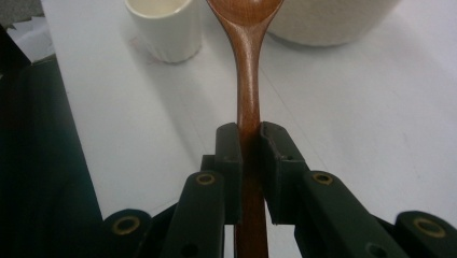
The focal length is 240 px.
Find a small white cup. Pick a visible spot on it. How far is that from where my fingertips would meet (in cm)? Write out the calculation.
Where the fingertips would meet: at (246, 142), depth: about 11.2 cm
Small white cup: at (165, 18), depth: about 19.7 cm
Ahead = object depth - fingertip depth = 19.7 - 11.2 = 8.5 cm
Right of the fingertips: about -6.2 cm
Down from the fingertips: about -10.0 cm
Straight-line distance = sqrt(ahead^2 + right^2 + down^2) = sqrt(8.5^2 + (-6.2)^2 + (-10.0)^2) = 14.5 cm
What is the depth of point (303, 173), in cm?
7.0
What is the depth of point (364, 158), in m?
0.219
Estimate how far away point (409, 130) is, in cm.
22.7
